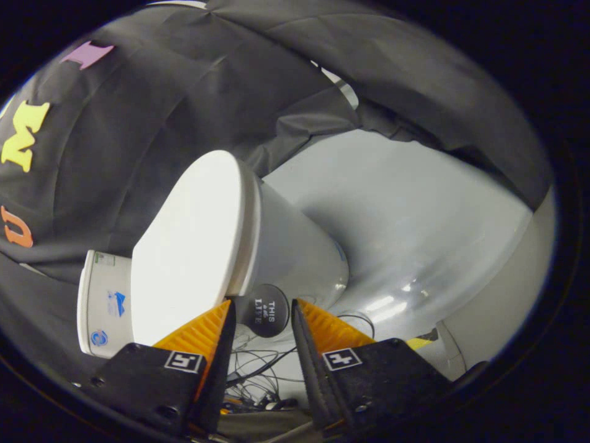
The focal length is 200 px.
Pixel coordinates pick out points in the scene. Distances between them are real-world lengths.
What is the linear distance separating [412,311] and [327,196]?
375mm

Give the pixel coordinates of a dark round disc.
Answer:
[265,311]

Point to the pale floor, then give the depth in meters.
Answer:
(418, 227), 0.329 meters

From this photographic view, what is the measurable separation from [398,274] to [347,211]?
0.687ft

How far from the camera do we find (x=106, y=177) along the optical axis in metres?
0.553

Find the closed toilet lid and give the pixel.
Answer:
(191, 246)

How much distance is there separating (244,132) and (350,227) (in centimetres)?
69.7

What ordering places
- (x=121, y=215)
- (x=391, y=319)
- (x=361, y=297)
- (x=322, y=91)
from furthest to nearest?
(x=121, y=215), (x=322, y=91), (x=361, y=297), (x=391, y=319)

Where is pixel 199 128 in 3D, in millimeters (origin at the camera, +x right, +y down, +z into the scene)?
(-394, -470, 692)

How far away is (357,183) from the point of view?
1.570 feet

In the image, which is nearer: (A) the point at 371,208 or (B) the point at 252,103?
(A) the point at 371,208

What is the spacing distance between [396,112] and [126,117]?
2.995ft

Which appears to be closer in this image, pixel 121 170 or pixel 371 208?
pixel 371 208

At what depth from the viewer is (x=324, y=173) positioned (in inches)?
21.82

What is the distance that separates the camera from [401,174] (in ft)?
1.332

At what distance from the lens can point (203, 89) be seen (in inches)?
21.53

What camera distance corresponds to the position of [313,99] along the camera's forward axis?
631 mm

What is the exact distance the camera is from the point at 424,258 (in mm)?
296

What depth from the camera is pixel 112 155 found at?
0.516 m

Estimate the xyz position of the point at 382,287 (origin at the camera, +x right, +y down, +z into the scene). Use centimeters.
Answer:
(16.3, 13.3, 31.6)
